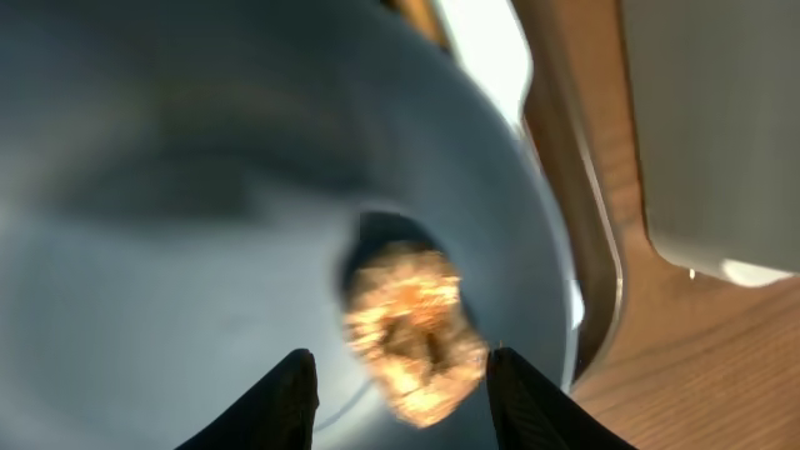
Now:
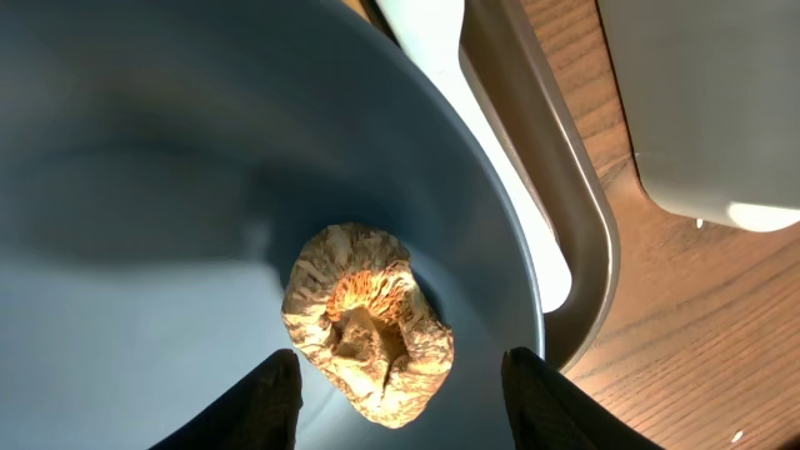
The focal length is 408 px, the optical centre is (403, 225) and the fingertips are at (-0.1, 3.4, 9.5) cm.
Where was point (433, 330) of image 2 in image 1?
[470, 342]
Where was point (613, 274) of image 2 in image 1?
[620, 308]
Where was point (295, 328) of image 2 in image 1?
[353, 327]
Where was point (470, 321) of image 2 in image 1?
[504, 337]
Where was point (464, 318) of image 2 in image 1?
[499, 334]
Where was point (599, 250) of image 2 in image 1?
[609, 287]
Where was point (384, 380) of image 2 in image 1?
[424, 381]
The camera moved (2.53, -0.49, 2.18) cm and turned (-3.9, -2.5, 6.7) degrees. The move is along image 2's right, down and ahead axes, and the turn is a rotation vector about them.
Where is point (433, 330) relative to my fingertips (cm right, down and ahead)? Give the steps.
Match in image 1: (470, 342)
Lens distortion: small
With the camera's turn undone = (470, 342) rotated by (3.9, 2.5, -6.7) degrees = (499, 304)
Disparity in x = 499 - 433 = 66 px
Pixels from centre = 499 - 403 = 96 px
Depth = (focal length · move right - pixels from centre · move ahead) / disparity = (408 · 2.53 - 96 · 2.18) / 66 = (1032.24 - 209.28) / 66 = 822.96 / 66 = 12.5 cm
Right of the camera = (x - centre x) · depth / focal length = (433 - 403) · 12.5 / 408 = 0.9 cm
Down from the camera = (y - centre y) · depth / focal length = (330 - 225) · 12.5 / 408 = 3.2 cm
From the fingertips = (right, down, depth) - fingertips = (0.9, 3.2, 12.5) - (-0.1, 3.4, 9.5) = (1.0, -0.2, 3.0) cm
Between the fingers? no
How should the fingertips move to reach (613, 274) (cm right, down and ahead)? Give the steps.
Match in image 1: (620, 308)
Lens distortion: small
With the camera's turn undone = (620, 308) rotated by (3.9, 2.5, -6.7) degrees = (648, 254)
Disparity in x = 648 - 613 = 35 px
Pixels from centre = 648 - 403 = 245 px
Depth = (focal length · move right - pixels from centre · move ahead) / disparity = (408 · 2.53 - 245 · 2.18) / 35 = (1032.24 - 534.1) / 35 = 498.14 / 35 = 14.2 cm
Right of the camera = (x - centre x) · depth / focal length = (613 - 403) · 14.2 / 408 = 7.3 cm
Down from the camera = (y - centre y) · depth / focal length = (274 - 225) · 14.2 / 408 = 1.7 cm
From the fingertips = (right, down, depth) - fingertips = (7.3, 1.7, 14.2) - (-0.1, 3.4, 9.5) = (7.4, -1.7, 4.7) cm
Between the fingers? no
